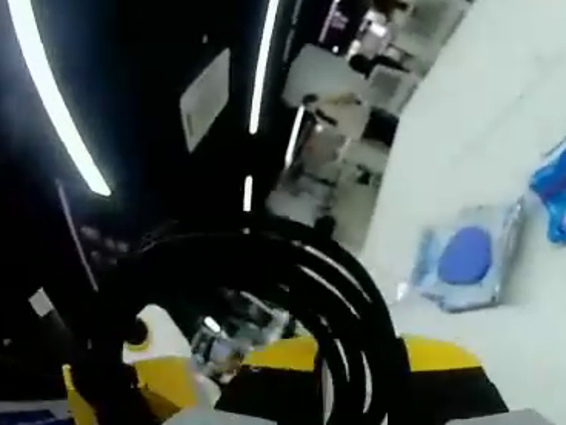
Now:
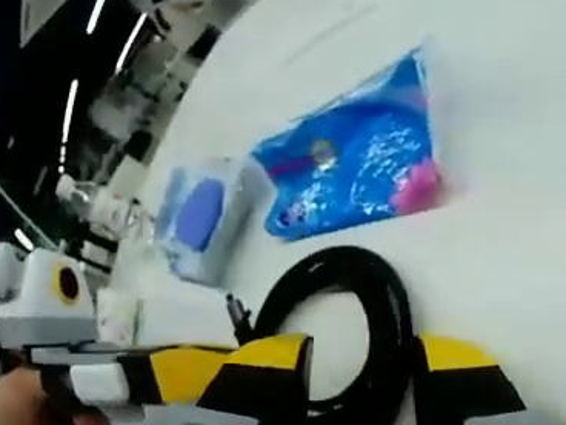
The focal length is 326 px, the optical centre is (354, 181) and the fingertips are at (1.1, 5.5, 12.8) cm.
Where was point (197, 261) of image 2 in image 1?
[473, 291]
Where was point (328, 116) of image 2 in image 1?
out of view
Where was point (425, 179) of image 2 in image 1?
out of view
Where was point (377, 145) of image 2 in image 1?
out of view
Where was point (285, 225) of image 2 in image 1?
[562, 233]
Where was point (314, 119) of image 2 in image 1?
out of view
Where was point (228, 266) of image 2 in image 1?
[508, 285]
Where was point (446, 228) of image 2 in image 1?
out of view
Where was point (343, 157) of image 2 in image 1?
out of view
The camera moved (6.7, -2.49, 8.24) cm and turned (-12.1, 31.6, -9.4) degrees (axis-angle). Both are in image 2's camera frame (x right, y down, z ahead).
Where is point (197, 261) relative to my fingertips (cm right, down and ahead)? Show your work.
In image 1: (473, 291)
Lens distortion: too large to triangulate
Depth ≈ 27.1 cm
Right of the camera ≈ -14.6 cm
Down from the camera ≈ 7.3 cm
Offset = (right, down, depth) - fingertips = (-14.6, 7.3, 27.1) - (1.1, 5.5, 12.8) = (-15.7, 1.8, 14.3) cm
Between the fingers? no
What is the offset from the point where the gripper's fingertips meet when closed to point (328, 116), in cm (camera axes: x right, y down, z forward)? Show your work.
In image 1: out of view, so can't triangulate
Depth ≈ 19.7 cm
Right of the camera = (x - centre x) × depth / focal length = (328 - 354) × 19.7 / 326 = -1.6 cm
Down from the camera = (y - centre y) × depth / focal length = (116 - 181) × 19.7 / 326 = -3.9 cm
Offset = (right, down, depth) - fingertips = (-1.6, -3.9, 19.7) - (1.1, 5.5, 12.8) = (-2.7, -9.4, 6.9) cm
Between the fingers? no
